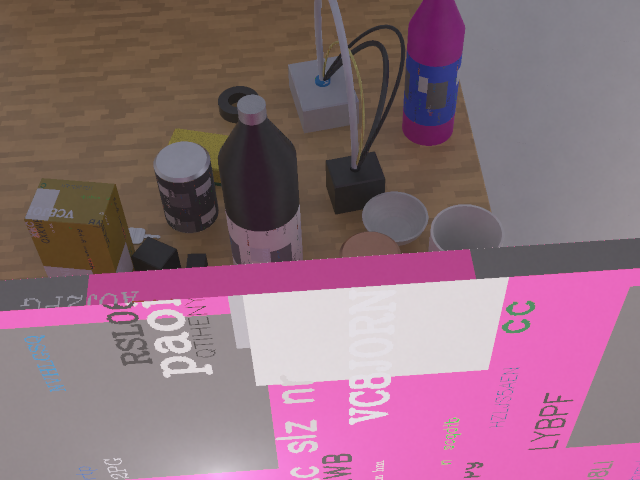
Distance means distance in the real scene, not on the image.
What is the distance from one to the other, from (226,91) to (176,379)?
3.064 ft

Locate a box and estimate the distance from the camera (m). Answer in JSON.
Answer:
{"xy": [79, 228], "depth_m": 1.078}

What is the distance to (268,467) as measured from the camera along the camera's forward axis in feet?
2.083

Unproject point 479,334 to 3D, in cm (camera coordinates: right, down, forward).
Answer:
(9.0, 5.3, 52.2)

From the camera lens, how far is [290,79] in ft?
4.644

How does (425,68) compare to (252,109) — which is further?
(425,68)

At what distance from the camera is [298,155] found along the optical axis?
4.443 feet

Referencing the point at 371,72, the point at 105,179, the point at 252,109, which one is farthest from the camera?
the point at 371,72

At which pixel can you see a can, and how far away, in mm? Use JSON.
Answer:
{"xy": [186, 186], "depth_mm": 1188}

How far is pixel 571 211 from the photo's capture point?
2.369 m

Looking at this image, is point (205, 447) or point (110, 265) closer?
point (205, 447)

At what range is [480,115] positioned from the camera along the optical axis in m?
2.599

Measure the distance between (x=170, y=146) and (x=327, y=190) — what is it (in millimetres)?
231

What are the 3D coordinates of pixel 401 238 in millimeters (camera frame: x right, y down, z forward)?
(110, -2, 1246)

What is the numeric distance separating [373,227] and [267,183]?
28.5 centimetres

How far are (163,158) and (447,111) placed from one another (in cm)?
40.8

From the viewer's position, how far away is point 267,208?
103.4 cm

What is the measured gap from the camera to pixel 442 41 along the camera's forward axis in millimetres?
1214

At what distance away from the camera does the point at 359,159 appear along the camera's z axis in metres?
1.237
